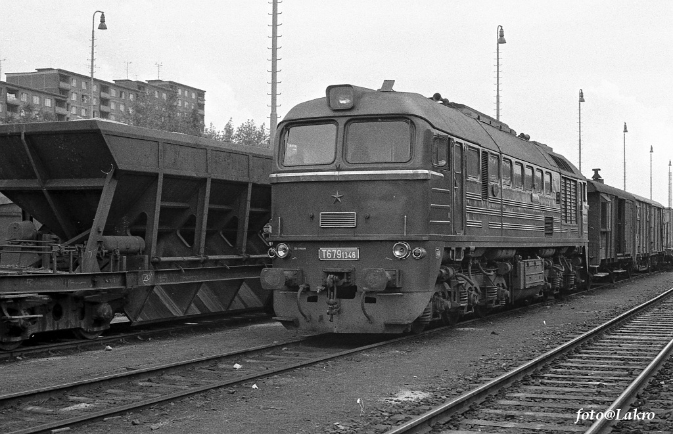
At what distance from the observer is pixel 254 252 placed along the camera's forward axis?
1599 centimetres

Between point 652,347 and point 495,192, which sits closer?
point 652,347

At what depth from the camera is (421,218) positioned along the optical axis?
453 inches

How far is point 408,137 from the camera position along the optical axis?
458 inches

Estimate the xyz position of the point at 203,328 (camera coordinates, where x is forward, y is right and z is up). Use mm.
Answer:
(14195, -2417, -2029)

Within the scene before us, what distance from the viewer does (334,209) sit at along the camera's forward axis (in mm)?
11789

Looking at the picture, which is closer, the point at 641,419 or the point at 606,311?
the point at 641,419

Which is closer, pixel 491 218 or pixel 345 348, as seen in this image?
pixel 345 348

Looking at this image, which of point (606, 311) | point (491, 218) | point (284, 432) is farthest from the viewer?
point (606, 311)

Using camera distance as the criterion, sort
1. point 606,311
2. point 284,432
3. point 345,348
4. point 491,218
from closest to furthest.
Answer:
point 284,432 < point 345,348 < point 491,218 < point 606,311

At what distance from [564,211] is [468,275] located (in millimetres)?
6363

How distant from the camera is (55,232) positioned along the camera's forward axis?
13430 mm

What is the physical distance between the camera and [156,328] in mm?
13883

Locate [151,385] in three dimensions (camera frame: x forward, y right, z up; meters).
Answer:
(8.70, -2.06, -1.88)

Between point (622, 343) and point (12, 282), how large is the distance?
906cm

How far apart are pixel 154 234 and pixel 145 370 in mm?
4522

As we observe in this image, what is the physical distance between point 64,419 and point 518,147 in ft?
38.2

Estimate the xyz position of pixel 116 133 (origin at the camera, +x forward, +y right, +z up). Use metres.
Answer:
(12.09, -3.41, 1.29)

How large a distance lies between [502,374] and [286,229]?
4285 millimetres

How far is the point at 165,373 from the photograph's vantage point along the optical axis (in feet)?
30.6

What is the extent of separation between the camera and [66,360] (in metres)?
10.5

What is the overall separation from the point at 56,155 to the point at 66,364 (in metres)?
3.72

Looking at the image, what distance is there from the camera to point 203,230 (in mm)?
14219
